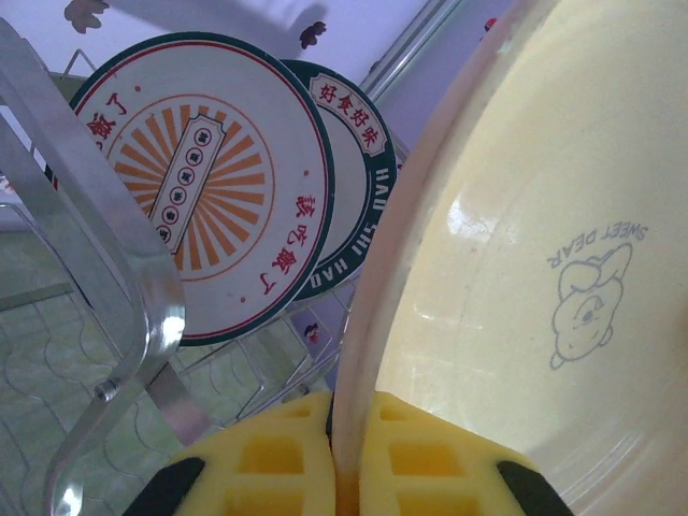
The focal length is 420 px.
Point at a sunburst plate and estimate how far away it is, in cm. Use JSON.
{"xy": [199, 183], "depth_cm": 25.3}
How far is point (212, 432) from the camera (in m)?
0.20
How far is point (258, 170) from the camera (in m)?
0.25
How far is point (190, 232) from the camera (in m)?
0.25
